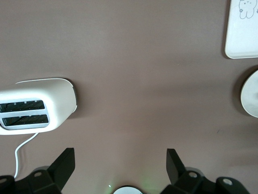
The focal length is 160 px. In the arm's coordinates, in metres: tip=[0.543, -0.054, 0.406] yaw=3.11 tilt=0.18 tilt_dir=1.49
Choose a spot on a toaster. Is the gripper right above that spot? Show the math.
Toaster: at (36, 106)
Going straight down, the gripper lands at: (128, 86)
Offset right in the image ≈ -0.266 m
Offset up in the image ≈ -0.031 m
Image right, in the arm's axes = (cos(yaw), sin(yaw)) = (cos(3.11), sin(3.11)) = (-1.000, 0.032)
Image up, in the arm's axes = (-sin(yaw), cos(yaw)) = (-0.032, -1.000)
Move = offset right × image right + offset up × image up = -0.266 × (-1.000, 0.032) + (-0.031) × (-0.032, -1.000) = (0.267, 0.022) m
Goal = tip + move = (0.543, -0.054) + (0.267, 0.022) = (0.810, -0.032) m
Length of the move = √(0.267² + 0.022²) = 0.268 m
Lined up (within 0.02 m)? 0.268 ≥ 0.02, so no
